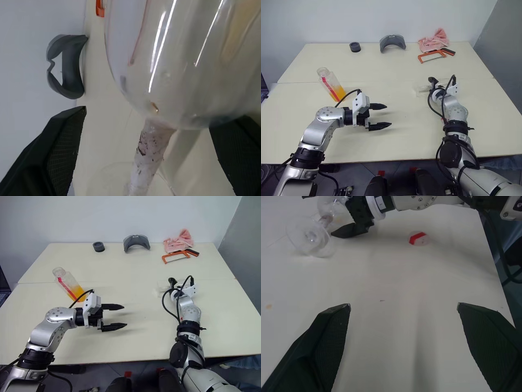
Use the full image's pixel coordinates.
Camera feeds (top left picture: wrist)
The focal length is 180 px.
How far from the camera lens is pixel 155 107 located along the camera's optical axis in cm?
8.0

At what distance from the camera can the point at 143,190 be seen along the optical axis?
12.3 centimetres

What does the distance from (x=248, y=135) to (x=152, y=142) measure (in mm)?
44

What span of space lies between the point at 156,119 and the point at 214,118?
0.94 inches

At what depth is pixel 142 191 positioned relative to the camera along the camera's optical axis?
0.125m

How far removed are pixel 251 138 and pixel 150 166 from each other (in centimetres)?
5.8

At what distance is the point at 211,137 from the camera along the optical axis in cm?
9.9

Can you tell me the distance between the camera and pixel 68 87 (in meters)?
0.431

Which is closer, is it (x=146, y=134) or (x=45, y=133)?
(x=45, y=133)

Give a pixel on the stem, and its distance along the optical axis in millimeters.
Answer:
(149,152), 101 millimeters

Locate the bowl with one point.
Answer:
[178,54]

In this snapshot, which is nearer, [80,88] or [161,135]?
[161,135]

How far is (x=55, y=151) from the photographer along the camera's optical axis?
0.061 meters

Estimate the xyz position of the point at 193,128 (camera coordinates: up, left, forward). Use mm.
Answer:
(-13, -28, 78)

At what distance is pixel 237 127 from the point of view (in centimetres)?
7.1

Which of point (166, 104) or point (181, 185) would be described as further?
point (181, 185)

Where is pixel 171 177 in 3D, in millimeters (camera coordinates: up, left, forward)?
(-63, -32, 140)

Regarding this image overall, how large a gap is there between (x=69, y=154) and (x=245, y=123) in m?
0.073

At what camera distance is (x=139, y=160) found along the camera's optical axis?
4.16 inches
